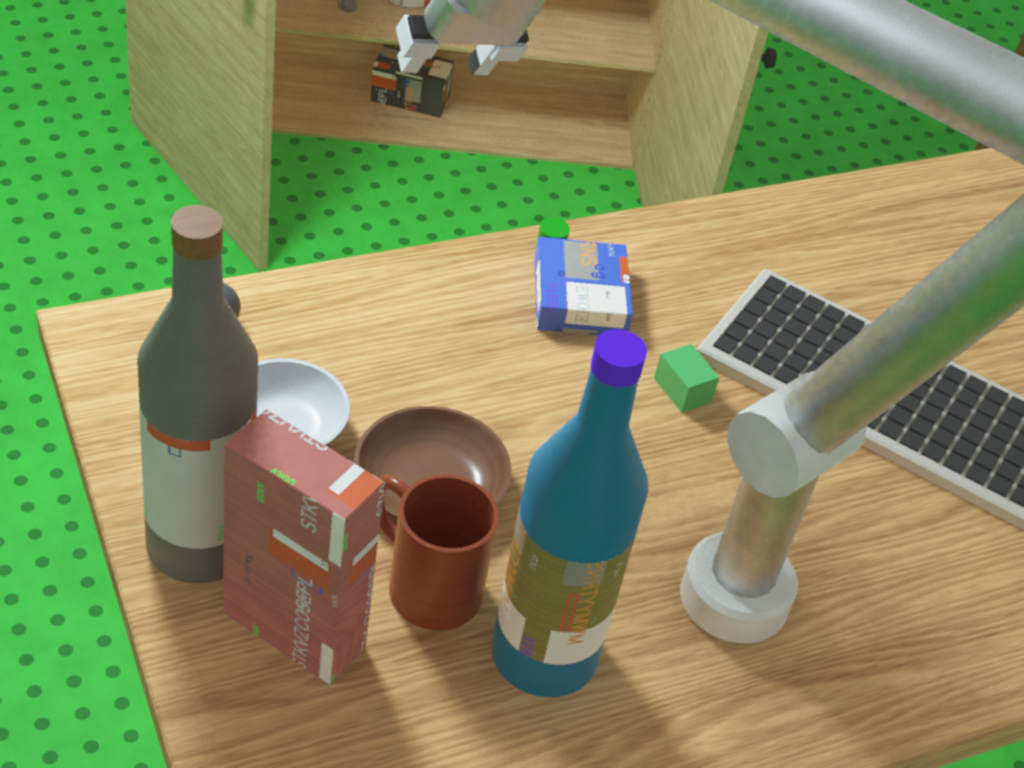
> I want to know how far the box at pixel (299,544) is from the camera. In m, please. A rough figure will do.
1.0 m.
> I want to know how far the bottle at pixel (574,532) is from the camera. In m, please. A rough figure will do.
1.0 m.
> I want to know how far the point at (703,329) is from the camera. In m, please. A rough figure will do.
1.4 m.
